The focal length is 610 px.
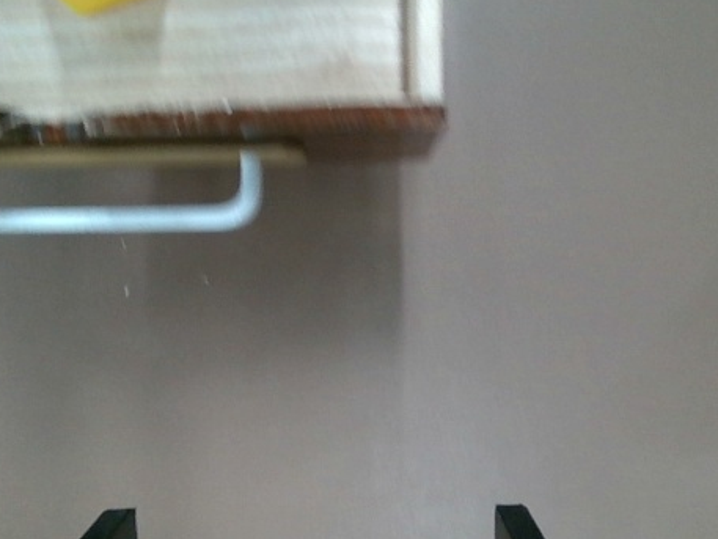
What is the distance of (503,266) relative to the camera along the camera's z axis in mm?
406

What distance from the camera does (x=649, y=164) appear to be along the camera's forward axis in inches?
16.12

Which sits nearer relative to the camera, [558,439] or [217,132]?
[217,132]

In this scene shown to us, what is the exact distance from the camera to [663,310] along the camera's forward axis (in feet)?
1.317

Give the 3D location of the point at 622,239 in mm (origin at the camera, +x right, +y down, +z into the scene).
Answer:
(176, -20, 406)

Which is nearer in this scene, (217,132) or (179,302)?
(217,132)

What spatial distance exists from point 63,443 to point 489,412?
28.8 cm

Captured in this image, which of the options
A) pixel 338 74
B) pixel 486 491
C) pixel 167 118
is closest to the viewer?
pixel 167 118

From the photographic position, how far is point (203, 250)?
412mm

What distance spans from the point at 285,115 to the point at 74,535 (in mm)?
333

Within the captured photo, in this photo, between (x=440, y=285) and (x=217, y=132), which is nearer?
(x=217, y=132)

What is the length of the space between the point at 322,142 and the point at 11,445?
0.314 m

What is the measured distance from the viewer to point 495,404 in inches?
15.72

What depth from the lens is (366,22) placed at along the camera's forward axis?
0.300 metres

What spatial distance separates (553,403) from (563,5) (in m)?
0.269

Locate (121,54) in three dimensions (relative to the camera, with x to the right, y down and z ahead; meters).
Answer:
(-0.117, -0.106, 0.303)

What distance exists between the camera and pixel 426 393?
1.315 ft

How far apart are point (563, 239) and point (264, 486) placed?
0.258 metres

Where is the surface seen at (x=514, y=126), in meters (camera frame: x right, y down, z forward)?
(0.105, -0.096, 0.414)

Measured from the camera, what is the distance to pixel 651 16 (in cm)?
41.8

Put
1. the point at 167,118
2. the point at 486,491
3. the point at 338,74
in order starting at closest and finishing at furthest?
1. the point at 167,118
2. the point at 338,74
3. the point at 486,491

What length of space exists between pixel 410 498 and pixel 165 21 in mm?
317

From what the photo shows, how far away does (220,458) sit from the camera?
0.401m
